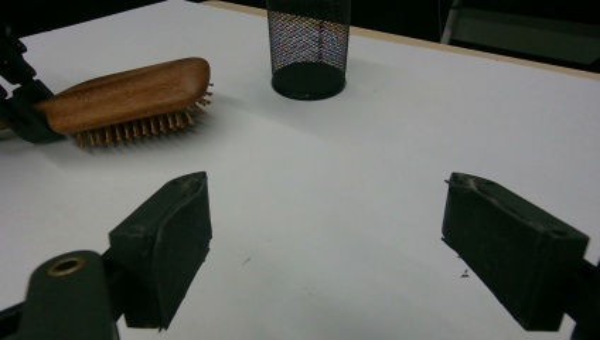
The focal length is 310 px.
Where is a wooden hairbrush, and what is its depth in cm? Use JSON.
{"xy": [133, 104], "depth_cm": 23.9}
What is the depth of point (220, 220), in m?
0.204
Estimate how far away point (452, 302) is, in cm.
16.1
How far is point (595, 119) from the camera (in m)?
0.284
